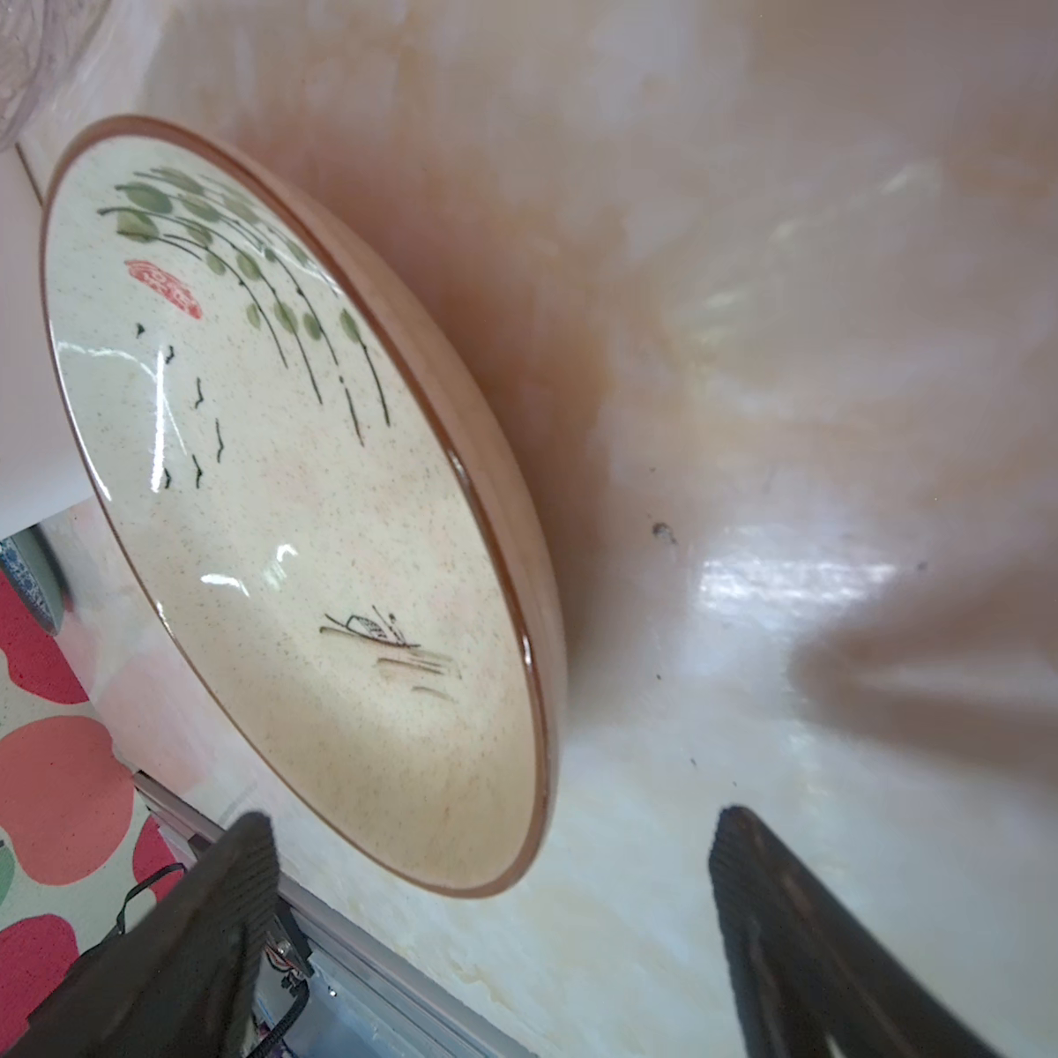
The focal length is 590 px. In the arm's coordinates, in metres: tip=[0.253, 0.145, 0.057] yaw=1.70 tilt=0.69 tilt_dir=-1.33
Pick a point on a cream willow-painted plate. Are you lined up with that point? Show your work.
Cream willow-painted plate: pixel (303, 468)
Going straight down, the gripper lands at: (528, 785)
Offset right in the picture ≈ -0.091 m
Offset up in the picture ≈ 0.019 m
Picture right, in the arm's axes = (cos(yaw), sin(yaw)) = (cos(1.70), sin(1.70)) = (-0.129, 0.992)
Picture up, in the arm's axes = (-sin(yaw), cos(yaw)) = (-0.992, -0.129)
Move = offset right · picture right + offset up · picture up = -0.091 · (-0.129, 0.992) + 0.019 · (-0.992, -0.129) = (-0.007, -0.093) m
New position = tip + move = (0.253, 0.145) + (-0.007, -0.093) = (0.246, 0.052) m
Length of the move = √((-0.007)² + (-0.093)²) = 0.093 m
Lined up (within 0.02 m)? 0.093 ≥ 0.02, so no
